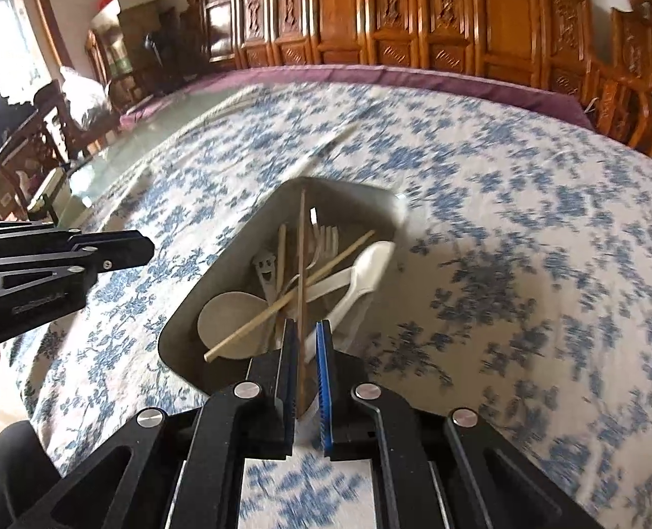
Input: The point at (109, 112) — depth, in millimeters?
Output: Looks like 1302 mm.
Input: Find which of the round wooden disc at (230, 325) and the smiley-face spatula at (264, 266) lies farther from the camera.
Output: The smiley-face spatula lies farther out.
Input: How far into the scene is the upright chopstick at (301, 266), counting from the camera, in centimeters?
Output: Its depth is about 24.5 cm.
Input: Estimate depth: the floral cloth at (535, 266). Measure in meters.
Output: 0.247 m from the camera.
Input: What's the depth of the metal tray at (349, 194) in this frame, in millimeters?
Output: 277 mm or so.
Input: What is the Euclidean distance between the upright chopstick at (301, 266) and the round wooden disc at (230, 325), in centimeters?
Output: Best guess: 7.2 cm.
